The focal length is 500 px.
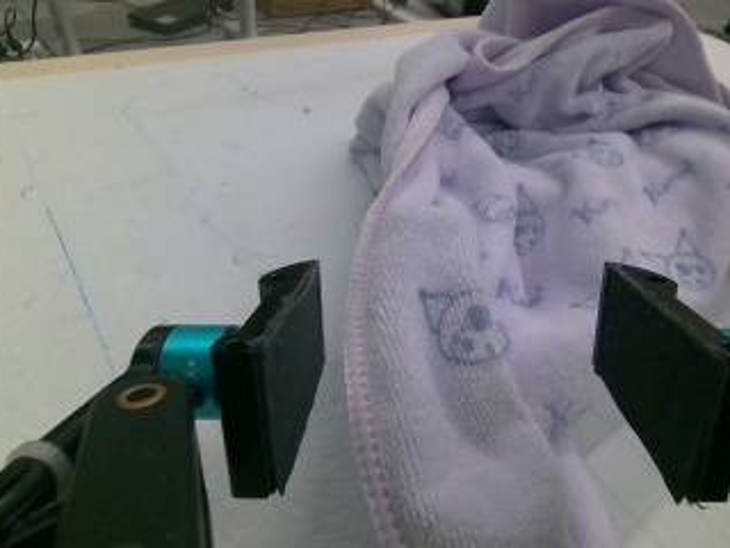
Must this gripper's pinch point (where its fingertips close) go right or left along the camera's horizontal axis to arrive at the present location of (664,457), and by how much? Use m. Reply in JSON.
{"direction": "right", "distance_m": 0.026}

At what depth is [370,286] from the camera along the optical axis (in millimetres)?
129

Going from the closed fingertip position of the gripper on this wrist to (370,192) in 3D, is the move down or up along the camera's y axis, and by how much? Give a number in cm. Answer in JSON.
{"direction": "up", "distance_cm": 4.8}

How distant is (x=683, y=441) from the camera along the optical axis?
6.8 centimetres

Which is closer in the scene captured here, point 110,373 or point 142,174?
point 110,373

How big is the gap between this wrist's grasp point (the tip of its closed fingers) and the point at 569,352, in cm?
5.6

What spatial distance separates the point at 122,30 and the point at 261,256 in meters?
2.152

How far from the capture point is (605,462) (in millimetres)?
154

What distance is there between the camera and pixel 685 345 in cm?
6.9

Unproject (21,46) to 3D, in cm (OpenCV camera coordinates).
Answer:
(-99.6, -66.4, 154.2)

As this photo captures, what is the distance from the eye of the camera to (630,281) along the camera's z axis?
0.087m

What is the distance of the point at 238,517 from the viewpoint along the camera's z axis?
138 millimetres

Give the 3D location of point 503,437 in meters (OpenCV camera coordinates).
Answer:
(0.030, 0.036, 0.106)

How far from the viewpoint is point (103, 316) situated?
0.603 feet

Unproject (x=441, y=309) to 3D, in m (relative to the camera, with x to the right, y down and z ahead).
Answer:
(0.020, 0.009, 0.128)

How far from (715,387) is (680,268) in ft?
0.417

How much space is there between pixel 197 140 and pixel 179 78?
0.255 feet

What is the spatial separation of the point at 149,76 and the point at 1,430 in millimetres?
240

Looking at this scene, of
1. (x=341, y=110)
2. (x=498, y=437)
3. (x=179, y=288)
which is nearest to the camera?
(x=498, y=437)

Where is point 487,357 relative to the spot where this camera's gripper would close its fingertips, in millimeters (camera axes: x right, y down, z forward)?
(10, 13, 8)

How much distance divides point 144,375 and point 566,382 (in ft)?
0.382

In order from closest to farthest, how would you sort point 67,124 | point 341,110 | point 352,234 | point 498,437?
point 498,437 → point 352,234 → point 67,124 → point 341,110

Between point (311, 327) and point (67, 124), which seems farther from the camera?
point (67, 124)

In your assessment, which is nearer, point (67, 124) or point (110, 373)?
point (110, 373)

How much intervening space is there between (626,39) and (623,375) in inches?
7.71

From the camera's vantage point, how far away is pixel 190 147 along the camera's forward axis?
267 mm

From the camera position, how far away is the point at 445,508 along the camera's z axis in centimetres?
9.1
